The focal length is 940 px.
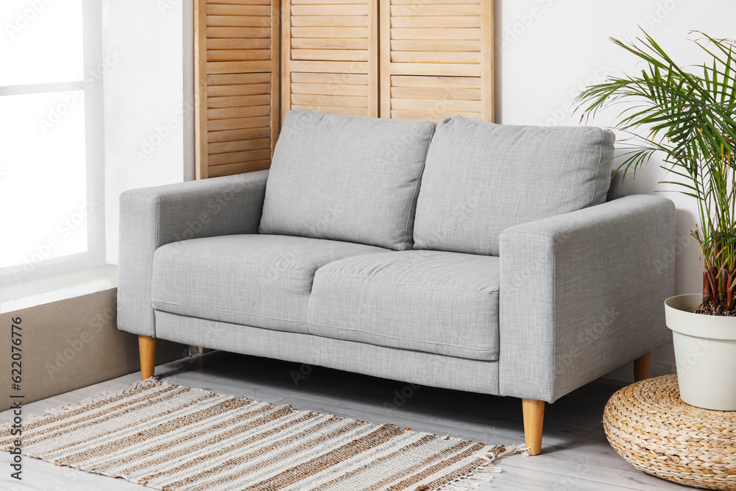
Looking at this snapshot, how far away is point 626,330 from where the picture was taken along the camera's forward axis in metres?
2.93

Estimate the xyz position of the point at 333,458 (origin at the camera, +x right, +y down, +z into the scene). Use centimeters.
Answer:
(-10, 60, 262)

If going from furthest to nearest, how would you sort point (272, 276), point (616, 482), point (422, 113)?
point (422, 113)
point (272, 276)
point (616, 482)

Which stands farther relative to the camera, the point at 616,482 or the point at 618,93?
the point at 618,93

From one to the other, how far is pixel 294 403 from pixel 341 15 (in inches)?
64.3

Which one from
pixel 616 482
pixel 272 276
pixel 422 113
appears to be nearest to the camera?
pixel 616 482

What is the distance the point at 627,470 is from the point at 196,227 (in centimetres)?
173

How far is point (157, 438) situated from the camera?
2.79 m

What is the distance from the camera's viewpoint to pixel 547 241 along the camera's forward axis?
253cm

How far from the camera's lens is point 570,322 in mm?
2629

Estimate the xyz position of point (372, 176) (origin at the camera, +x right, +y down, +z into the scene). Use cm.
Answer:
(2, -25, 343)

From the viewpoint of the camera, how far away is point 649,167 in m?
3.32

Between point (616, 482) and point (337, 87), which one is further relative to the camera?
point (337, 87)

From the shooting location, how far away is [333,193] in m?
3.49

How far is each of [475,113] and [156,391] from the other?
5.18 feet

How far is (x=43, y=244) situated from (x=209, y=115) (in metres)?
0.82

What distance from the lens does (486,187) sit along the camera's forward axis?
10.4 ft

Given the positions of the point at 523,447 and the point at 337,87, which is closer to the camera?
the point at 523,447

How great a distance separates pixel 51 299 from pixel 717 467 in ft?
7.22

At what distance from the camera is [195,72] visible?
12.1 ft

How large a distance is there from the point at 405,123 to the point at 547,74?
56cm

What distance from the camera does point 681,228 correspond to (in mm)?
3297

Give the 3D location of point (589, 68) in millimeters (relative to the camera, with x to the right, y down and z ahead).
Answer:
(802, -643, 3396)
